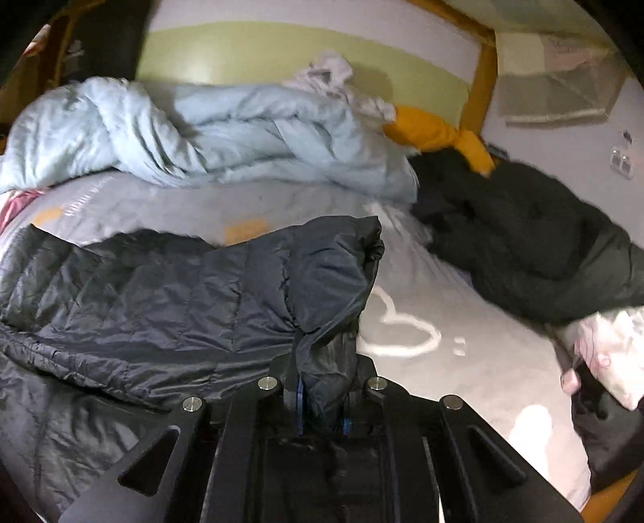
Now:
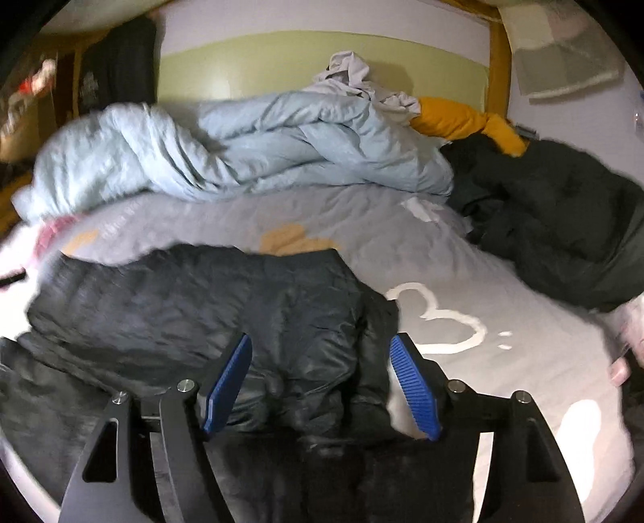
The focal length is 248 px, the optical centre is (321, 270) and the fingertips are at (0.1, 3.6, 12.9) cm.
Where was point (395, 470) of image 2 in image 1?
[365, 460]
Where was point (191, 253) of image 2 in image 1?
[157, 240]
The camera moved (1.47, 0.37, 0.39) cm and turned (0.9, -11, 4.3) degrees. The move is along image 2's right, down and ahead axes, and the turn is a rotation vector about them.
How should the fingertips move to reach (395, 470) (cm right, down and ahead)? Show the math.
Same point in image 1: (365, 460)
Lens distortion: too large to triangulate
Estimated depth: about 10.3 cm
Right of the camera: about 4.3 cm
Down from the camera: about 11.5 cm
Offset = (right, down, depth) - fingertips = (4.3, 11.5, 10.3) - (0.1, 3.6, 12.9) = (4.2, 7.9, -2.6) cm
If I closed now, would that point be between the fingertips? no
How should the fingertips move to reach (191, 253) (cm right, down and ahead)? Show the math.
Same point in image 1: (157, 240)
Lens distortion: too large to triangulate
Estimated depth: about 31.2 cm
Right of the camera: about -18.2 cm
Down from the camera: about -2.4 cm
Offset = (right, down, depth) - fingertips = (-18.2, -2.4, 31.2) - (0.1, 3.6, 12.9) = (-18.3, -6.0, 18.3) cm
If I closed now, would that point be between the fingertips? no
